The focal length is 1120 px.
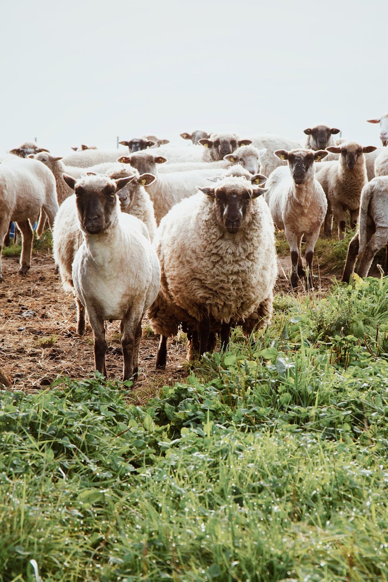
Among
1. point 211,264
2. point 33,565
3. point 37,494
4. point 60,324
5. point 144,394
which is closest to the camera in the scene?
point 33,565

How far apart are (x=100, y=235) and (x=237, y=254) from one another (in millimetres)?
1682

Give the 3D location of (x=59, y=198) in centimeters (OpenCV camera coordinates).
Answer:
(-264, -182, 2209)

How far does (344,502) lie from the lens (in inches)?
177

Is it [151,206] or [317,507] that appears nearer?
[317,507]

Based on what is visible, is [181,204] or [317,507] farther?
[181,204]

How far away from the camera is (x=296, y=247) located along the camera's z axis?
16.7m

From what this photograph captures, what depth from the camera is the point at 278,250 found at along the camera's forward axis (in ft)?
63.5

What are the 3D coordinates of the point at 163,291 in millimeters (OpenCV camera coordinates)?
(-301, 2, 11094)

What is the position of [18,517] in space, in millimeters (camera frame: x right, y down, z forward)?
(-660, 851, 4227)

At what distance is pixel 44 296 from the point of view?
15992 millimetres

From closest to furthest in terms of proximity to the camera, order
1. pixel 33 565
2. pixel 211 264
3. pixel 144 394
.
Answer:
pixel 33 565
pixel 144 394
pixel 211 264

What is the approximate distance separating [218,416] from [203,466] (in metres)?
1.42

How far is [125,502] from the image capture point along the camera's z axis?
16.0 feet

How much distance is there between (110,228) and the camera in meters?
8.85

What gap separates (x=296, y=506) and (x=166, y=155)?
2134cm

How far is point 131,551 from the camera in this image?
402cm

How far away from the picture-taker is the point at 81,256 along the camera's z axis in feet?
30.3

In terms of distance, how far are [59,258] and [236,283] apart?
3554mm

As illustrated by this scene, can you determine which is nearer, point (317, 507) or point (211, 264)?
point (317, 507)

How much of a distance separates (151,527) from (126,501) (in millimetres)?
693

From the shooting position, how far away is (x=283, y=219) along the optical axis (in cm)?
1698

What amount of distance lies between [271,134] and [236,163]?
5863mm
